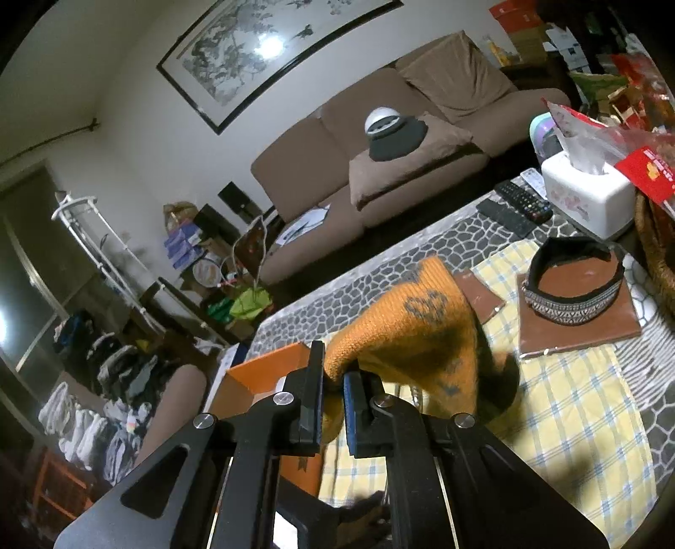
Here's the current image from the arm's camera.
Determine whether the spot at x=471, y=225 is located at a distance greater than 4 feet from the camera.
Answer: No
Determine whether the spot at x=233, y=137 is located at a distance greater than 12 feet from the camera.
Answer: No
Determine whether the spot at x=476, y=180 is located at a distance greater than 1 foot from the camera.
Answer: Yes
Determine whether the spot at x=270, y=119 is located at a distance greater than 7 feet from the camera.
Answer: No
